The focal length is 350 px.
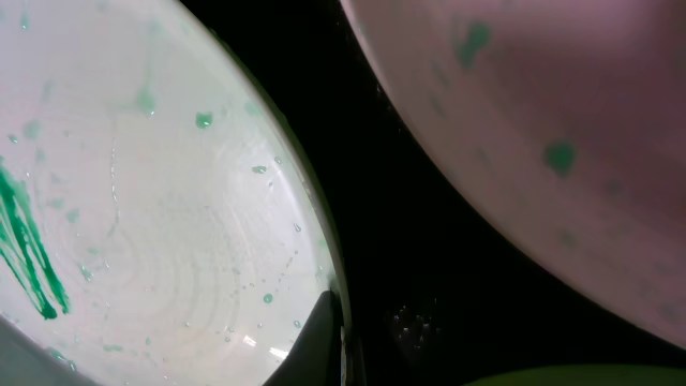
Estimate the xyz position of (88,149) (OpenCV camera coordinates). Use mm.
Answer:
(-71, -12, 97)

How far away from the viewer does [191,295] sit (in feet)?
0.356

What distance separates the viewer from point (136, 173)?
3.76 inches

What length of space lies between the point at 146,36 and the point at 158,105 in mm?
16

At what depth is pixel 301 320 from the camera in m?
0.099

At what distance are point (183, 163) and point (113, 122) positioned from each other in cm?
2.2

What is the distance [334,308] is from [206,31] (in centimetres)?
6.9

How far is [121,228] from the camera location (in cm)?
10.6

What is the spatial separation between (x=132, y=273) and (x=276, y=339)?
0.171 feet

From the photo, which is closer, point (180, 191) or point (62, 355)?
point (180, 191)

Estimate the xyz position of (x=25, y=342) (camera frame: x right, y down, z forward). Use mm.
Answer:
(-128, 62, 141)

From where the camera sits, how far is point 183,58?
80 mm

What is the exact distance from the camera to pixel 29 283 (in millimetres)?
129

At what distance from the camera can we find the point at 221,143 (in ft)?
0.280

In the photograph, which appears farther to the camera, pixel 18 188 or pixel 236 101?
pixel 18 188

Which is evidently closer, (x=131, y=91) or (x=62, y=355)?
(x=131, y=91)

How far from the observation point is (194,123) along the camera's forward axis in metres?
0.085

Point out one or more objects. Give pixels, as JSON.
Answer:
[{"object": "back plate", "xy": [536, 140]}]
